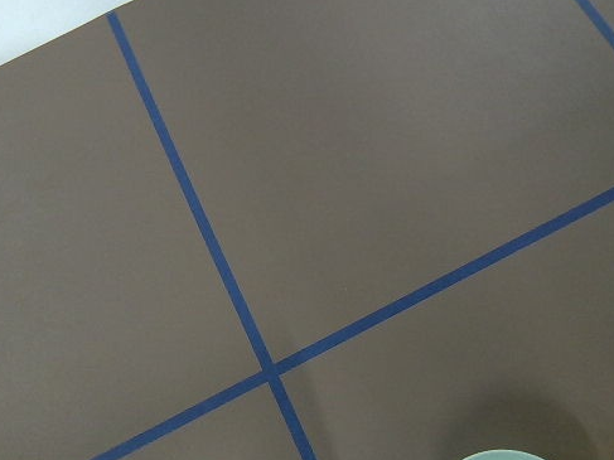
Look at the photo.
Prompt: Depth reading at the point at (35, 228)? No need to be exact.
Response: ~54 centimeters

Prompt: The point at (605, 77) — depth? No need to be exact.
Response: ~50 centimeters

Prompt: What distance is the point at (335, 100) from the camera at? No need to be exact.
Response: ~53 centimeters

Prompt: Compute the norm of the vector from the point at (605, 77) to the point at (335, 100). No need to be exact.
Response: ~24 centimeters

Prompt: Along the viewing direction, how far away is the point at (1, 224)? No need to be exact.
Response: ~55 centimeters

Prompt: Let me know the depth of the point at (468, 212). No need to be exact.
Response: ~49 centimeters

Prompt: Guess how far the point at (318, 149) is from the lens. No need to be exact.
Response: ~52 centimeters

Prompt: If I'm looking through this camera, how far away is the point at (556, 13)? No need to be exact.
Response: ~53 centimeters

